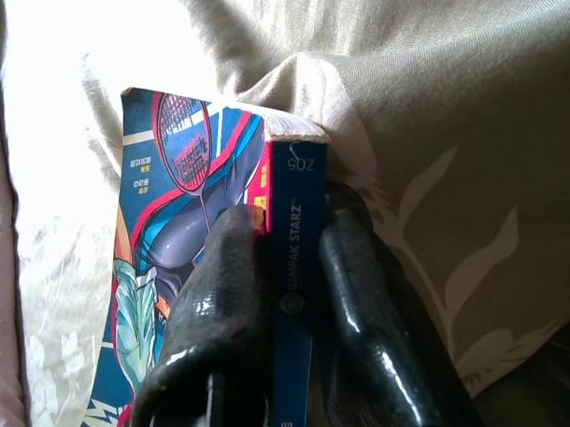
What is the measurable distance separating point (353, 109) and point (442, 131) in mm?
23

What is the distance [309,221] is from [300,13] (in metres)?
0.087

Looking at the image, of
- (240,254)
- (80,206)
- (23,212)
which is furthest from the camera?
(23,212)

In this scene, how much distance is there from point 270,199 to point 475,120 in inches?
2.20

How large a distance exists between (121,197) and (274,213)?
137 millimetres

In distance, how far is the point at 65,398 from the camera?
0.312 meters

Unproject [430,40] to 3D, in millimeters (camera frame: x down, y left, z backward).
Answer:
(-44, -37, -94)

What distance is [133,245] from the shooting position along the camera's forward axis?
0.188m

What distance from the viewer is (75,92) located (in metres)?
0.341

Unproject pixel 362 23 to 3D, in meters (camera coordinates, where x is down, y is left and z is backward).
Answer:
(-0.055, -0.022, -0.107)

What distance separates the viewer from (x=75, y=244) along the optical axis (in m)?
0.315

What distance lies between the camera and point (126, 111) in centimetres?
17.7

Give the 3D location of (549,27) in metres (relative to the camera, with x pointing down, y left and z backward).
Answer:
(-0.042, -0.059, -0.084)

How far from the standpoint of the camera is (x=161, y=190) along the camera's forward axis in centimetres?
16.9

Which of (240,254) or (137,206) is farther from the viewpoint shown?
(137,206)

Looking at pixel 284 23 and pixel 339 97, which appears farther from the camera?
pixel 284 23

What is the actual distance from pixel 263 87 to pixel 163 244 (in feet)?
0.281

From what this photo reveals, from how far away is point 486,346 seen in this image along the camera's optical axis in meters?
0.123

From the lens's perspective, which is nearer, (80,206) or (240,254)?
(240,254)

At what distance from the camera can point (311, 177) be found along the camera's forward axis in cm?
8.0

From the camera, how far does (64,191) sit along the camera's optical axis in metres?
0.345

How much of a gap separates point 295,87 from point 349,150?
1.47 inches

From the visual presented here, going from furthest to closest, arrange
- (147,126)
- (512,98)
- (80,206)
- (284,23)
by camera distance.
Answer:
(80,206) > (147,126) > (284,23) > (512,98)
